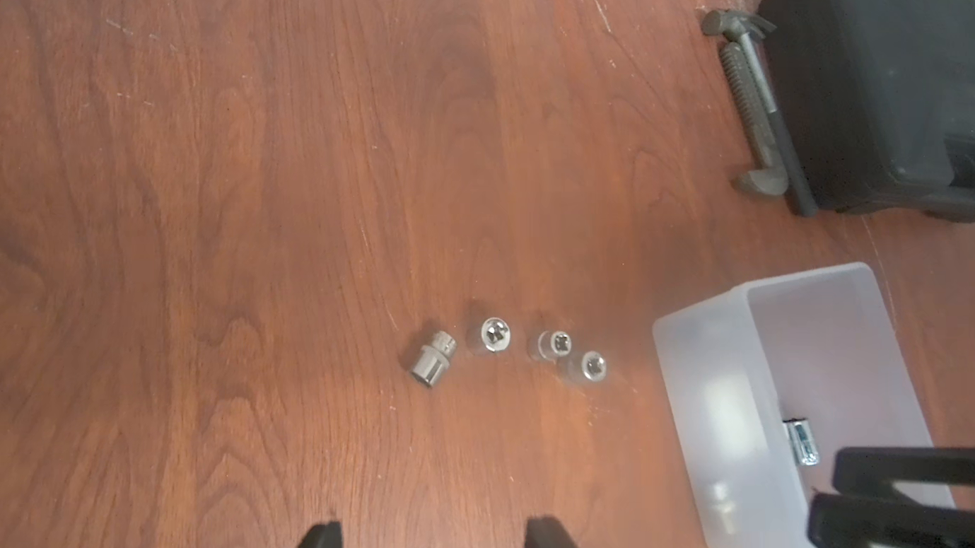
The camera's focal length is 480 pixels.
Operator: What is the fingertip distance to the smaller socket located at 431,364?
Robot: About 139 millimetres
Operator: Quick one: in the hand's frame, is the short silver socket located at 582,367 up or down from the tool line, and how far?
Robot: 74 millimetres down
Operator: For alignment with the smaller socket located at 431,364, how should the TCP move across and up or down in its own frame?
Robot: 3 millimetres left; 59 millimetres down
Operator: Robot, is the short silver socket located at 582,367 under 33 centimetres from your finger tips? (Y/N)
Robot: Y
